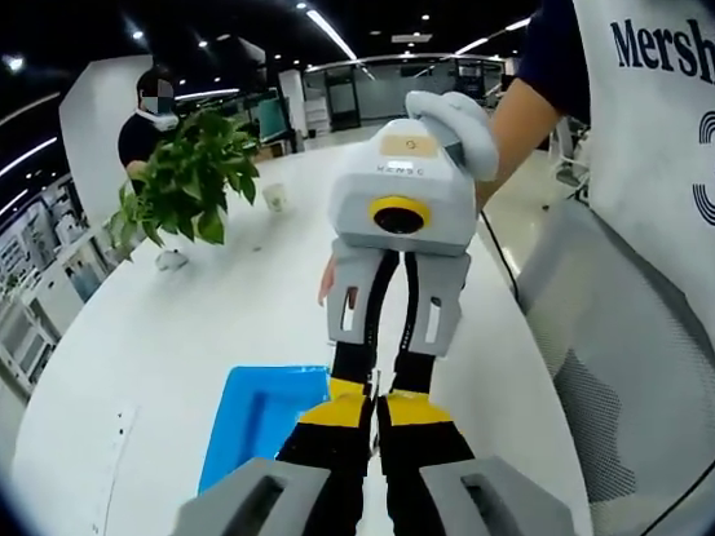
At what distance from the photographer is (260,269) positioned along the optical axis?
20.90 inches

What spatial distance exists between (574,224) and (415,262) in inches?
10.66

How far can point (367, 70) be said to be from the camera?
486.8 centimetres

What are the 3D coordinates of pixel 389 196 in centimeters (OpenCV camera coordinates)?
(1.3, -2.9, 10.8)

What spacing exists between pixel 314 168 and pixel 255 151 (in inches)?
25.33

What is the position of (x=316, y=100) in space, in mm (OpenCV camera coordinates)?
(-995, -3862, 5371)

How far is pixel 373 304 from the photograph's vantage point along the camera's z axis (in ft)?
0.525

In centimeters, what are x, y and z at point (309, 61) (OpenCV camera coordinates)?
(-110.1, -448.2, 459.9)

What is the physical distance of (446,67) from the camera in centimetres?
449.6

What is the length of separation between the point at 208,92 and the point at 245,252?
5749 mm

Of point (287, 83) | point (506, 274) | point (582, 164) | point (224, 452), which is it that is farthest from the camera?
point (287, 83)

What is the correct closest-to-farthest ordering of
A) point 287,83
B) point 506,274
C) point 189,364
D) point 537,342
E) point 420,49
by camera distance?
point 537,342 < point 189,364 < point 506,274 < point 420,49 < point 287,83

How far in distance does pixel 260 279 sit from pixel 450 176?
463mm

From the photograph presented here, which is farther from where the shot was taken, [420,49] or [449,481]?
[420,49]

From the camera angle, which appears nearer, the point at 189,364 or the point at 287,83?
the point at 189,364

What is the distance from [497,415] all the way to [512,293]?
20.3 cm

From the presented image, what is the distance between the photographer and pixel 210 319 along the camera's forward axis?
42.7 cm

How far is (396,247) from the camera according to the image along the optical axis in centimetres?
15.3

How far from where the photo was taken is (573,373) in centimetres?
23.4

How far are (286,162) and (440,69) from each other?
5.332 metres

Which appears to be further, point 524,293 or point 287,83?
point 287,83

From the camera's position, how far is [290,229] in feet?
2.161

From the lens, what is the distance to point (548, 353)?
0.930 feet
